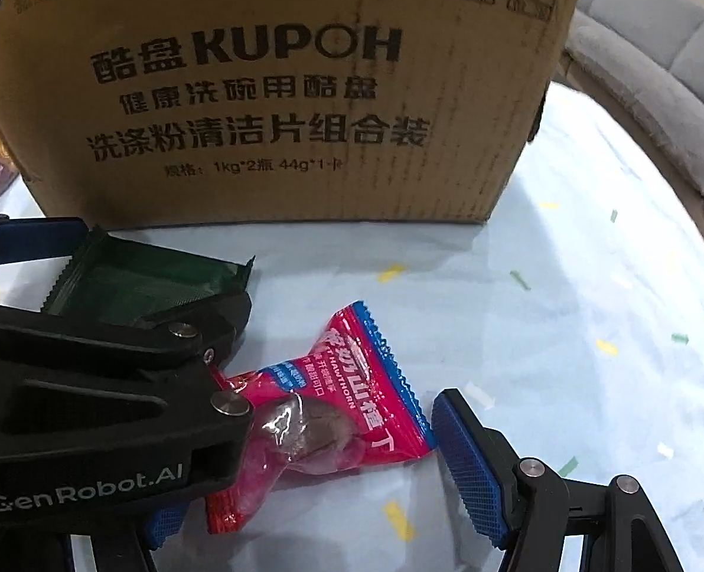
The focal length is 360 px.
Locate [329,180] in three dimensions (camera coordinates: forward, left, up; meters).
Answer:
(0.138, 0.008, 0.041)

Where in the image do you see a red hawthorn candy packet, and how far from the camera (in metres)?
(322, 419), 0.088 metres

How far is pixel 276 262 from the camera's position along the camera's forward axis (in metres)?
0.12

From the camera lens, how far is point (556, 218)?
15.7cm

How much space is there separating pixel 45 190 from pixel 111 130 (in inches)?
2.20

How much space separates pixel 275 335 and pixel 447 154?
92mm

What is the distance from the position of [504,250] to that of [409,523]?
0.11m

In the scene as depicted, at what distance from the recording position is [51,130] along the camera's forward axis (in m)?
0.10

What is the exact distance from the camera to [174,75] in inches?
3.73

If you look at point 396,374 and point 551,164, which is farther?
point 551,164

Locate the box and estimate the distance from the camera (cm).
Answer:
(275,65), 9.9 cm

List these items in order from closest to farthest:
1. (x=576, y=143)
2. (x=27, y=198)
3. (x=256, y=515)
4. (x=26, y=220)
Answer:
(x=256, y=515), (x=26, y=220), (x=27, y=198), (x=576, y=143)

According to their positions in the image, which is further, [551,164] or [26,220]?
[551,164]

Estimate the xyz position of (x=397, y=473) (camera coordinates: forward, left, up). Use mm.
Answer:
(91, -13, -52)

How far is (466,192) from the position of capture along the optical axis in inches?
5.74

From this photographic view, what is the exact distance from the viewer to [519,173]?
17.3 cm

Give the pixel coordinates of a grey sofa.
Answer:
(688, 83)

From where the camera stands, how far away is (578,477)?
0.09 m

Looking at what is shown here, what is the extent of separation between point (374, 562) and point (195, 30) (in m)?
0.16

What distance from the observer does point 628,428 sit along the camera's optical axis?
0.10 m

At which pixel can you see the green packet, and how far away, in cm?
(145, 284), 11.7 cm
